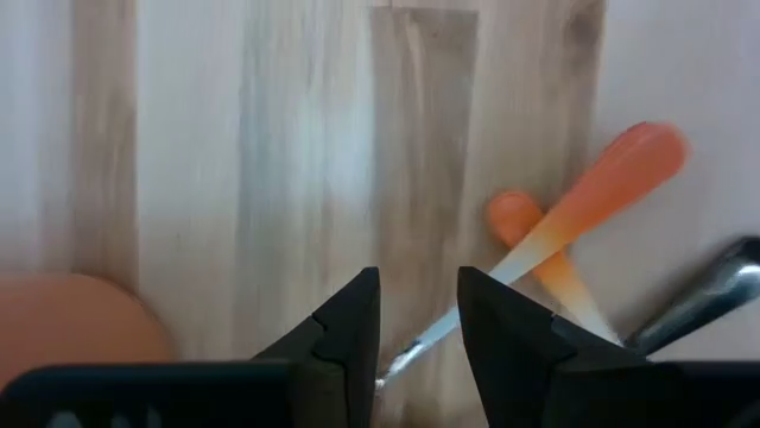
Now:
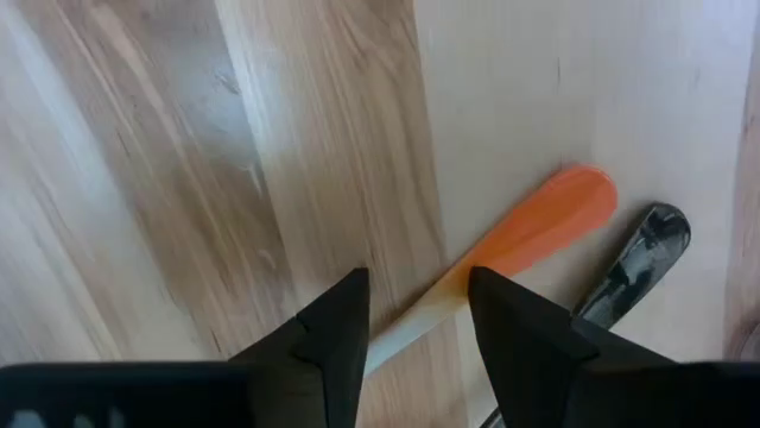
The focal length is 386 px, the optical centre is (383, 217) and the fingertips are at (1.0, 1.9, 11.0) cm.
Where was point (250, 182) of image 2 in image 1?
[456, 149]
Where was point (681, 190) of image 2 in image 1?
out of view
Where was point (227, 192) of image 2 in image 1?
[438, 151]
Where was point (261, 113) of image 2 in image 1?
[481, 105]
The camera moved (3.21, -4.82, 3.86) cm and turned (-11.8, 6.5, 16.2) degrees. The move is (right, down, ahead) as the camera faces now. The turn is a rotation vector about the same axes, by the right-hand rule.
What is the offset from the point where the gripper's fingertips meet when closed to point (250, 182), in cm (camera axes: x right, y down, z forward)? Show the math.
In image 1: (456, 149)
Lens distortion: small
Corrected for the turn = (456, 149) rotated by (11.8, -6.5, -16.2) degrees = (381, 52)
Disparity in x = 381 - 250 = 131 px
Pixels from centre = 381 - 383 = -2 px
Depth = (focal length * move right - pixels from centre * move ahead) / disparity = (386 * 3.21 - (-2) * 3.86) / 131 = (1239.06 - (-7.72)) / 131 = 1246.78 / 131 = 9.5 cm
Right of the camera = (x - centre x) * depth / focal length = (250 - 383) * 9.5 / 386 = -3.3 cm
Down from the camera = (y - centre y) * depth / focal length = (182 - 217) * 9.5 / 386 = -0.9 cm
From the fingertips = (right, down, depth) - fingertips = (-3.3, -0.9, 9.5) - (1.0, 1.9, 11.0) = (-4.3, -2.8, -1.5) cm
Between the fingers? no
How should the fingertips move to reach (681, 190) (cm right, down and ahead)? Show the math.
In image 1: out of view, so can't triangulate
Depth by eye ≈ 10.8 cm
Right of the camera = (x - centre x) * depth / focal length = (681 - 383) * 10.8 / 386 = 8.3 cm
Down from the camera = (y - centre y) * depth / focal length = (190 - 217) * 10.8 / 386 = -0.8 cm
From the fingertips = (right, down, depth) - fingertips = (8.3, -0.8, 10.8) - (1.0, 1.9, 11.0) = (7.3, -2.7, -0.2) cm
Between the fingers? no
